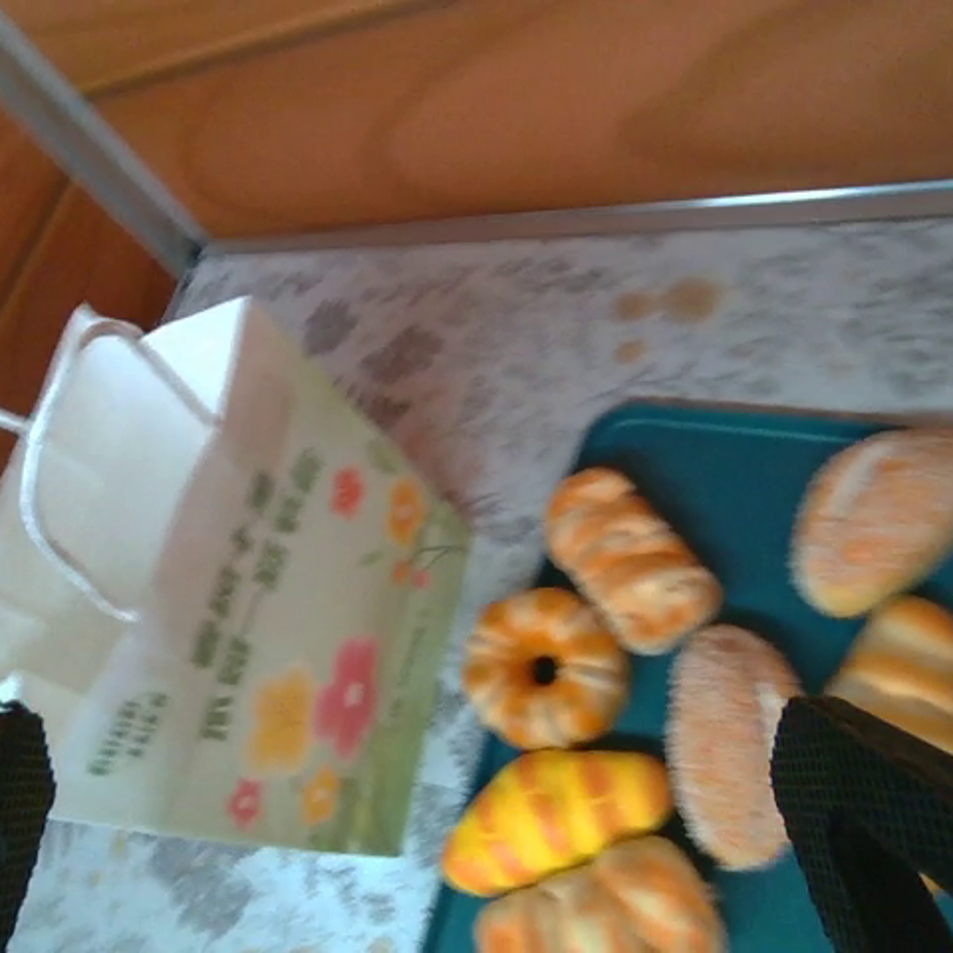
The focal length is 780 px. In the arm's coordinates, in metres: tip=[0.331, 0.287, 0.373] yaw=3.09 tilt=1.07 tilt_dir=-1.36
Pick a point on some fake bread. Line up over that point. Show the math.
Fake bread: pixel (544, 670)
Spot straight below the gripper: (724, 888)
Gap right in the picture ≈ -0.070 m
Gap up in the picture ≈ 0.111 m
Picture right, in the arm's axes = (cos(yaw), sin(yaw)) = (cos(3.09), sin(3.09)) = (-0.999, 0.052)
Picture up, in the arm's axes = (-sin(yaw), cos(yaw)) = (-0.052, -0.999)
Move = gap right · picture right + gap up · picture up = -0.070 · (-0.999, 0.052) + 0.111 · (-0.052, -0.999) = (0.064, -0.115) m
Goal = tip + move = (0.331, 0.287) + (0.064, -0.115) = (0.395, 0.172) m
Length of the move = √(0.064² + (-0.115)²) = 0.132 m
Already lined up (within 0.02 m)? 0.132 ≥ 0.02, so no
